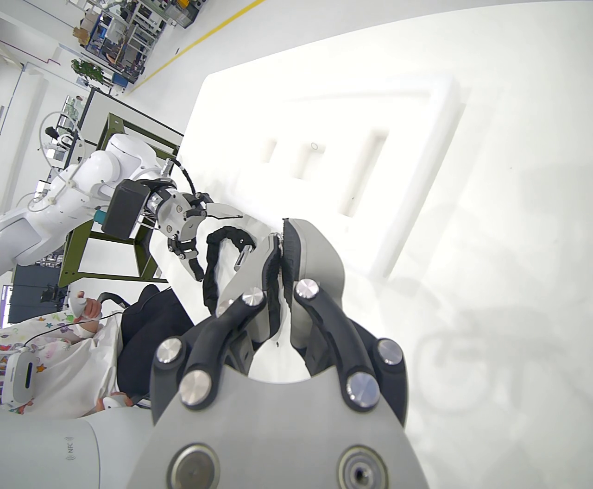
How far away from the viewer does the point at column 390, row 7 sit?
about 94.7 cm

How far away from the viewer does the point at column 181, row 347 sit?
about 6.9 cm

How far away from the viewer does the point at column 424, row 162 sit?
about 20.4 cm

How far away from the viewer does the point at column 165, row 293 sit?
about 81.9 cm

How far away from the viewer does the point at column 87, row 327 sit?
about 81.1 cm

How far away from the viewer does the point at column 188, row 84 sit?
about 268.3 cm

